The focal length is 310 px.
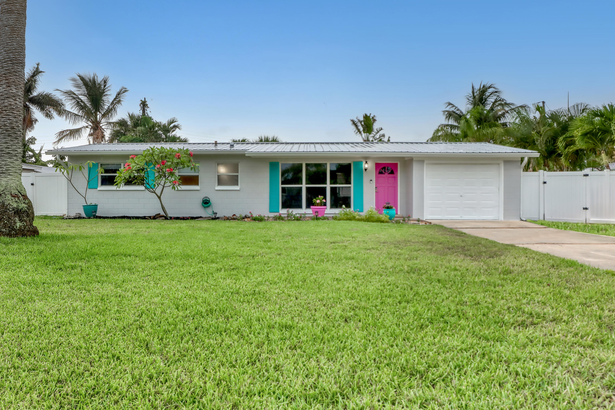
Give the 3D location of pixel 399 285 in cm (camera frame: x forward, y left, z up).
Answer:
(324, -96, -85)

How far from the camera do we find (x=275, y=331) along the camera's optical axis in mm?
2169

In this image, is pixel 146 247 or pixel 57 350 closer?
pixel 57 350

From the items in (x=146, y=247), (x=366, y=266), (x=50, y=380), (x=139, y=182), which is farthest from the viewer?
(x=139, y=182)

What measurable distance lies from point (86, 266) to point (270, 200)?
7.98 meters

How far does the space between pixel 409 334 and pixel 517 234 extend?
23.1ft

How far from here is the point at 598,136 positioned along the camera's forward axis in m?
11.0

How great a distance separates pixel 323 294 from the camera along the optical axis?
2.95 meters

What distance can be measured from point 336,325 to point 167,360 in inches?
45.8

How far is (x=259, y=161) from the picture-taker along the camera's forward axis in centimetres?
1159

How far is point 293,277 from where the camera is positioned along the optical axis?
11.5 feet

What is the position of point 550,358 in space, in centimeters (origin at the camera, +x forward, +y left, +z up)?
(189, -145, -91)

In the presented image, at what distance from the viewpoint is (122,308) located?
2527 millimetres

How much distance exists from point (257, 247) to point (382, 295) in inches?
109

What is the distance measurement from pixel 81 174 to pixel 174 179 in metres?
4.12

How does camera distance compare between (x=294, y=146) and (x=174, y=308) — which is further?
(x=294, y=146)

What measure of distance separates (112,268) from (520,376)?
162 inches

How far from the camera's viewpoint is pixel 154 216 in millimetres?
11210

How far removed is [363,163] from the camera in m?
11.5

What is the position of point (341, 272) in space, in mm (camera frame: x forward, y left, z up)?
(3752, -411, -817)

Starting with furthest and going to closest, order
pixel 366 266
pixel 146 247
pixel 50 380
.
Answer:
pixel 146 247, pixel 366 266, pixel 50 380

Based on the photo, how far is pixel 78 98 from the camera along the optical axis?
22.1m

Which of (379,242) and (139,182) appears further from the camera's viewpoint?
(139,182)
